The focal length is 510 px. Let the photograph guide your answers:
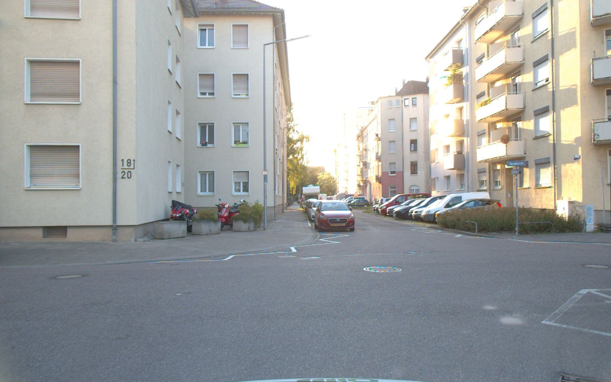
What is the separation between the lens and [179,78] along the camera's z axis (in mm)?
28523

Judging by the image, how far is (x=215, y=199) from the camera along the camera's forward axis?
112ft

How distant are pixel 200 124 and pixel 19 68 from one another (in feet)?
56.6

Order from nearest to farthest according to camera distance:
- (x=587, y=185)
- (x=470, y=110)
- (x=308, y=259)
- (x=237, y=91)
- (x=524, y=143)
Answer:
(x=308, y=259) → (x=587, y=185) → (x=524, y=143) → (x=237, y=91) → (x=470, y=110)

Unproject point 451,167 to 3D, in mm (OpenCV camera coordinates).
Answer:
(12085, -1700, 44131)

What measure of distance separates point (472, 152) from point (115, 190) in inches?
1252

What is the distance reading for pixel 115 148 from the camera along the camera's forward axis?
57.1 ft

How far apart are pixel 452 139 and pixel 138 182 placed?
3484 cm

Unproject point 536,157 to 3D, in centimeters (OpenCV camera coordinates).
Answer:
(1358, -176, 3091)

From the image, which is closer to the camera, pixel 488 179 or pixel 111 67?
pixel 111 67

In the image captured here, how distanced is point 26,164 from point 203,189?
17.6 m

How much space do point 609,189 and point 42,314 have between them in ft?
84.8

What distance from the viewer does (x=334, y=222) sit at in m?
24.7

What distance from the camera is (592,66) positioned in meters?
24.6

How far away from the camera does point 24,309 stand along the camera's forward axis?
712 centimetres

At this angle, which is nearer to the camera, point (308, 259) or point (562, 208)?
point (308, 259)

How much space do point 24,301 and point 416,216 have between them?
1155 inches

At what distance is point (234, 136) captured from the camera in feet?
114

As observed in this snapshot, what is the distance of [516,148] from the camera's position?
32.3 m

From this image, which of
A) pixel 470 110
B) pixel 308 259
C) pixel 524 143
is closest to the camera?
pixel 308 259

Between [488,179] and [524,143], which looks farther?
[488,179]

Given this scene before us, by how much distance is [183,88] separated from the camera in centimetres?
2951

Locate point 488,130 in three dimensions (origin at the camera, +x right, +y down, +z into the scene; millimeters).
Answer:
(13342, -4112, 38601)
